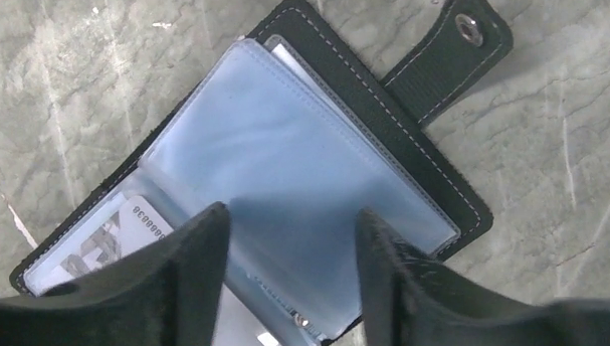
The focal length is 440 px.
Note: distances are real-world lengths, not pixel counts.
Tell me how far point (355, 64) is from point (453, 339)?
0.358 ft

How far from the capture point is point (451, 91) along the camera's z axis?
0.471ft

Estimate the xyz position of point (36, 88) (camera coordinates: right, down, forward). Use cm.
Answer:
(-10.0, -3.2, 16.0)

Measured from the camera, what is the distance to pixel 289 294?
6.28 inches

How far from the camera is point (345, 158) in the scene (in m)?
0.144

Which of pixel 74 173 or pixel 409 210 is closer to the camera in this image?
pixel 409 210

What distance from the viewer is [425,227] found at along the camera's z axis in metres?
0.148

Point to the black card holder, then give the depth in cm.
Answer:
[357, 90], 14.4 cm

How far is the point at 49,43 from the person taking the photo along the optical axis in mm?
156

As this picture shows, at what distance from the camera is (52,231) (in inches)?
6.71

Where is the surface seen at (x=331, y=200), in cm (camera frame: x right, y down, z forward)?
(0.9, 0.9, 14.8)

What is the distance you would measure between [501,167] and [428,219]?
0.103 ft

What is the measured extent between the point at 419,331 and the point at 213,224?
73mm

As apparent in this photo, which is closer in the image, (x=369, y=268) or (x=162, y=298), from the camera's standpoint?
(x=162, y=298)

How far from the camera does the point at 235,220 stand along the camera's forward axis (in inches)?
6.03

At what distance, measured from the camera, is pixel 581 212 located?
0.488 ft

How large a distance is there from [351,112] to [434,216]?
45mm

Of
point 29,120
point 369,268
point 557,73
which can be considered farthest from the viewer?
point 29,120
